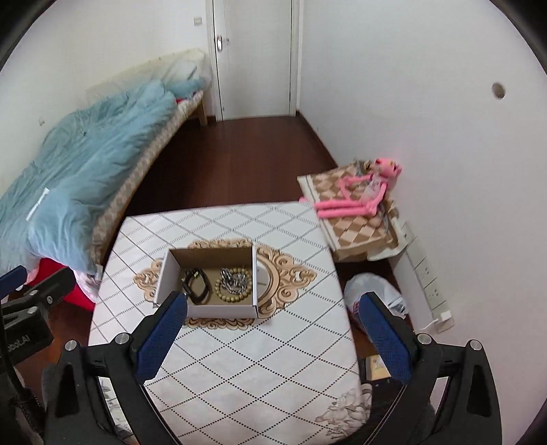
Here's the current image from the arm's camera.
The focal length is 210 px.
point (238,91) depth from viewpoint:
2.02 meters.
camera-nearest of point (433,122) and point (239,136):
Point (433,122).
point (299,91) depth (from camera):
2.08 meters.
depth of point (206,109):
2.13 meters.
